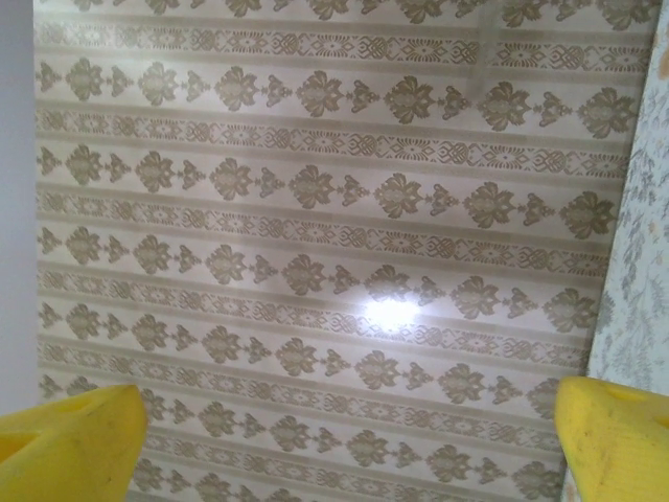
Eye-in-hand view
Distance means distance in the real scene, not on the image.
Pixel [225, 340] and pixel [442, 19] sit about 60.8 cm from each other.
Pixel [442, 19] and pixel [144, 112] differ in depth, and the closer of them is pixel [442, 19].
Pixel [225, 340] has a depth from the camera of 70.3 cm.
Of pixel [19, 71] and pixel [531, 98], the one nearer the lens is pixel [531, 98].
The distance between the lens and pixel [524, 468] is 64.5 cm.
